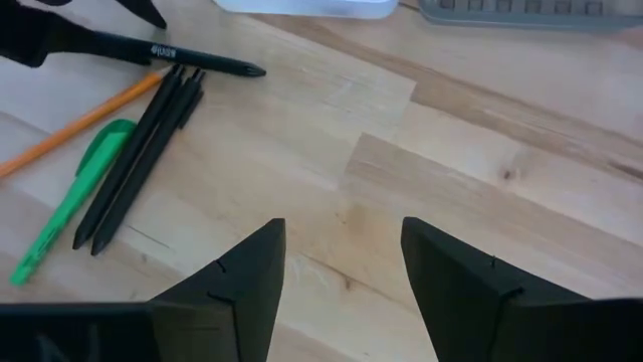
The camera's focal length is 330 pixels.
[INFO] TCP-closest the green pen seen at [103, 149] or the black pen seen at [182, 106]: The black pen
